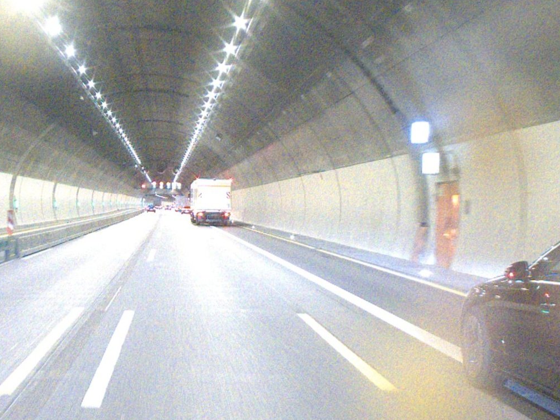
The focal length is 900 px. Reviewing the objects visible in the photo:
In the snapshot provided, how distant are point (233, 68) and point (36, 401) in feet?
106

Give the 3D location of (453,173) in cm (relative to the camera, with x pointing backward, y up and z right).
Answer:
(-2299, 87, 431)

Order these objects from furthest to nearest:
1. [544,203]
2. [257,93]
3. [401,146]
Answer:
[257,93] > [401,146] > [544,203]

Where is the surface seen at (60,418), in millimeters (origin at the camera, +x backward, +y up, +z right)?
(-6495, -1450, -1600)

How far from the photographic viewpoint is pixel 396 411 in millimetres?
7003

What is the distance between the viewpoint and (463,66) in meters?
19.6

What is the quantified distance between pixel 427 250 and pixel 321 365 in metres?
16.8

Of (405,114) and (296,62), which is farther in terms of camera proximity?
(296,62)

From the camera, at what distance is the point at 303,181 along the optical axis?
160ft

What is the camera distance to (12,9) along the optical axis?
27.5 meters

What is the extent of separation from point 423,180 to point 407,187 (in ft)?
7.05

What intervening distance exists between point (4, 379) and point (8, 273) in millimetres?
12174

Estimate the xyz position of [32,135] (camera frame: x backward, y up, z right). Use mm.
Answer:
(-50942, 4075, -14263)

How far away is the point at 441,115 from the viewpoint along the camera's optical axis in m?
22.7

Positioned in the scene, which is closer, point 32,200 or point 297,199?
point 297,199

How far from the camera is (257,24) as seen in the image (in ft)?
95.3

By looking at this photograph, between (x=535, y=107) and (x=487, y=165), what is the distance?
11.5 feet

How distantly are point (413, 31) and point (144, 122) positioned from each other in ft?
185

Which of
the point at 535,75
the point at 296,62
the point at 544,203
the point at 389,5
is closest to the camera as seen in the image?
the point at 535,75

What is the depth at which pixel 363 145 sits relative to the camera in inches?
1263

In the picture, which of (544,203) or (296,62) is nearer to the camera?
(544,203)

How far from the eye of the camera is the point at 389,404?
7306mm

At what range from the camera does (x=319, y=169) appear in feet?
140
